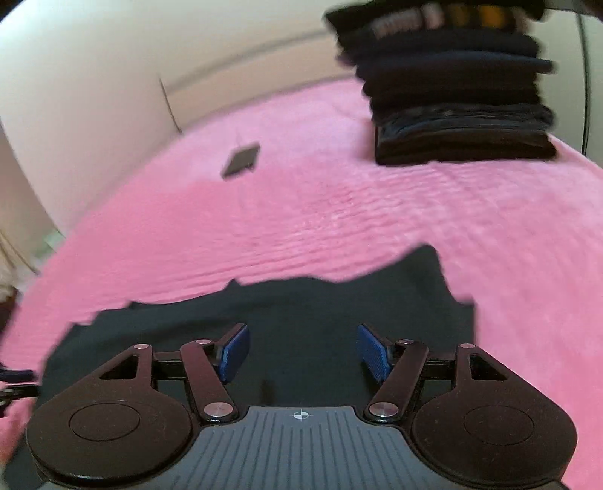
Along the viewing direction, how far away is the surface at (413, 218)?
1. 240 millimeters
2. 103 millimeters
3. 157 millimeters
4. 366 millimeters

1

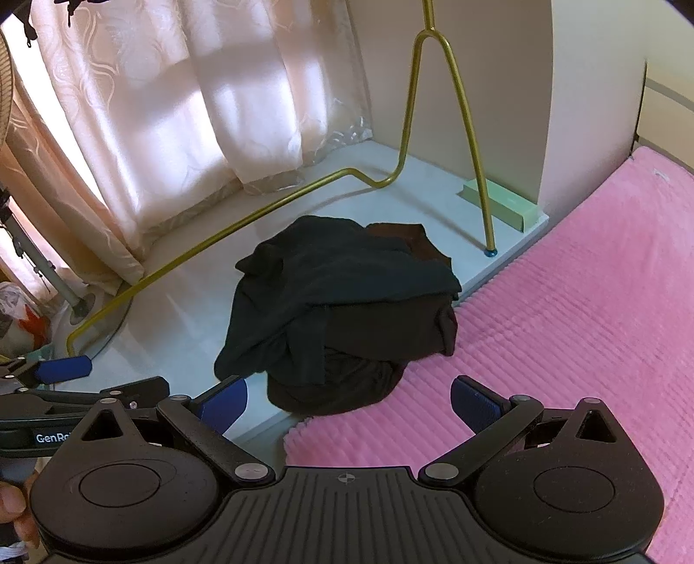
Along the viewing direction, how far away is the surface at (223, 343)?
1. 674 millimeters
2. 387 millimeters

1

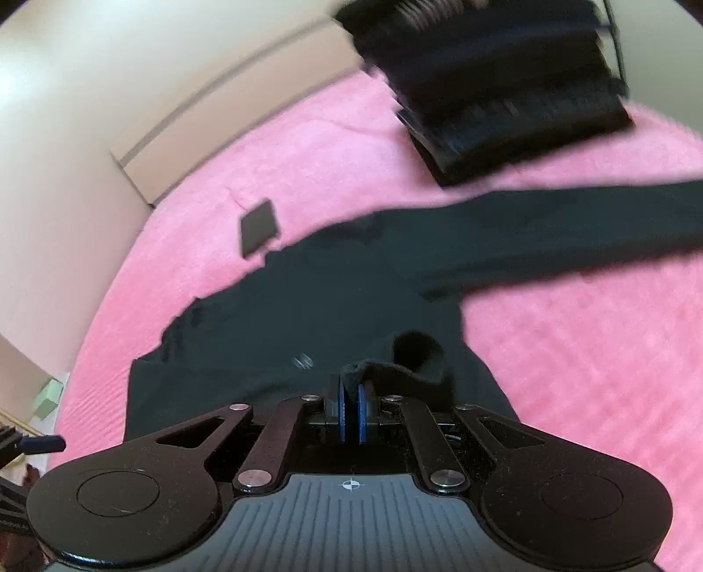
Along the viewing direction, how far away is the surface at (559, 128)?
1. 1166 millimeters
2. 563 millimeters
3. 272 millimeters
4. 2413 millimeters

3

